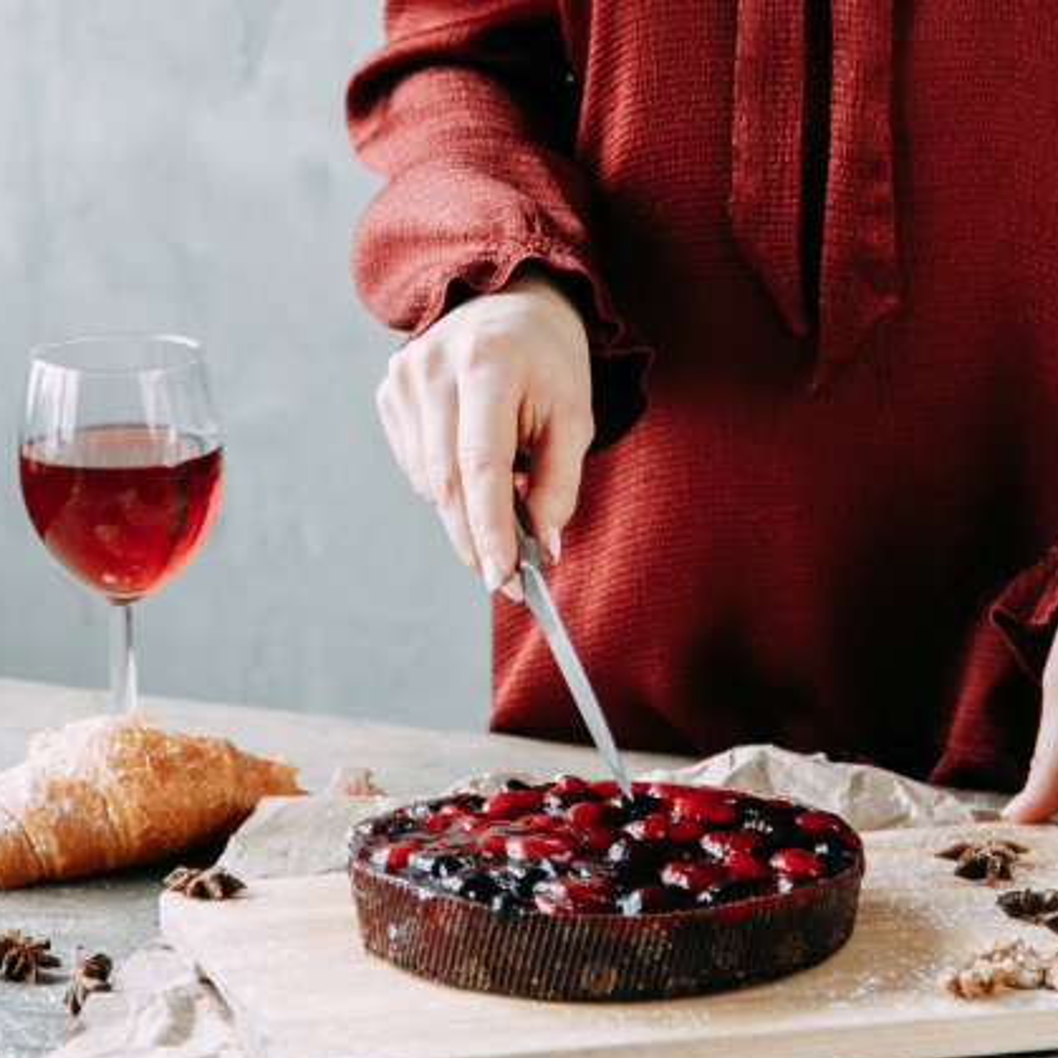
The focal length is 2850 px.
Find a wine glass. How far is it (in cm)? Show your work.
Pixel: (119, 468)
Edge pixels: (114, 337), (124, 710)
Size in the image = sqrt((124 - 114)**2 + (710 - 337)**2) = 373 px
Actual size ~ 16.2 cm
Depth = focal length * actual size / size in the image = 2850 * 16.2 / 373 = 123.8 cm
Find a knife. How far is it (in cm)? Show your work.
Pixel: (561, 642)
Edge pixels: (516, 493), (624, 794)
Size in the image = sqrt((624 - 516)**2 + (794 - 493)**2) = 320 px
Actual size ~ 13.4 cm
Depth = focal length * actual size / size in the image = 2850 * 13.4 / 320 = 119.3 cm
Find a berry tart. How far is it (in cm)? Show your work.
Pixel: (607, 890)
Edge pixels: (354, 890), (854, 890)
Size in the image = 854 - 354 = 500 px
Actual size ~ 19.3 cm
Depth = focal length * actual size / size in the image = 2850 * 19.3 / 500 = 110.0 cm
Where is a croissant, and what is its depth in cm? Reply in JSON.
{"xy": [104, 801], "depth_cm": 123.0}
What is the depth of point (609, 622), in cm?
147.2
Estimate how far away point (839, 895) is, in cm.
111.5
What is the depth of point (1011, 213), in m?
1.37
